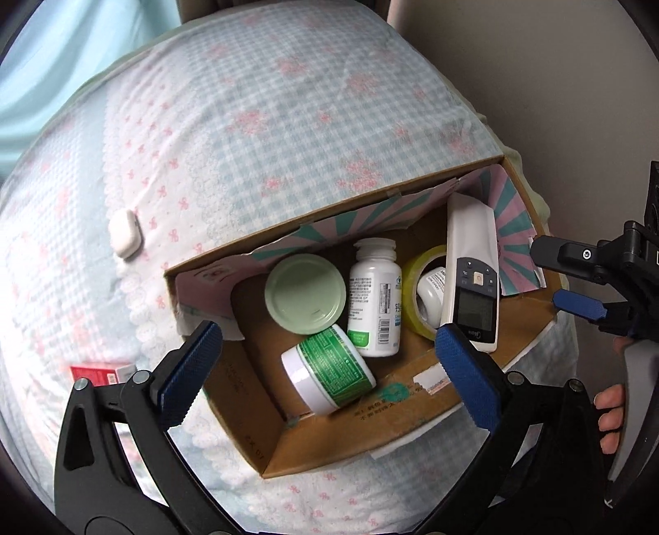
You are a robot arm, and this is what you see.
**Which one is more in the foreground, the remote near (472, 280) or the spot at pixel (428, 403)?**
The spot at pixel (428, 403).

**If you measured from the camera, how much farther would the checked bedspread near (255, 124) be than the yellow tape roll near (412, 282) (millimeters)? No need to be exact.**
57 millimeters.

**Tell me how far into the scene the green-labelled tub near (330, 375) sits, measured from the camera. In millimeters, please. No need to be exact.**
176 millimeters.

**What distance separates the remote near (472, 280) from the yellow tape roll near (412, 282) (millimeters)? No need to be exact.**
56 millimeters.

**depth from camera for the pale green lid near (305, 292)
In millimeters, please. No need to be exact.**
214 millimeters.

**Would you say the open cardboard box near (416, 428) lies more than 80 millimeters from where the camera is? (Y/N)**
Y.

**Seen from the camera, which is farther off, the spot at pixel (194, 442) or the spot at pixel (358, 92)?**
The spot at pixel (358, 92).

